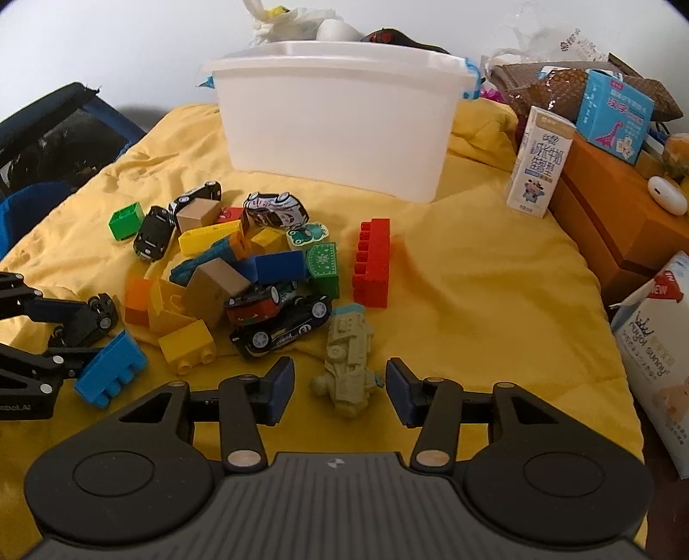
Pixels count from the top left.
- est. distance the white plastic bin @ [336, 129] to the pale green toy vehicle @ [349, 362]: 21 centimetres.
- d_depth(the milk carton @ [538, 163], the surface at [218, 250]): 7 centimetres.
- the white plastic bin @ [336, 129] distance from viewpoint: 27 centimetres.
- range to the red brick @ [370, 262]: 21 centimetres.
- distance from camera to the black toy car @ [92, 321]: 17 centimetres.
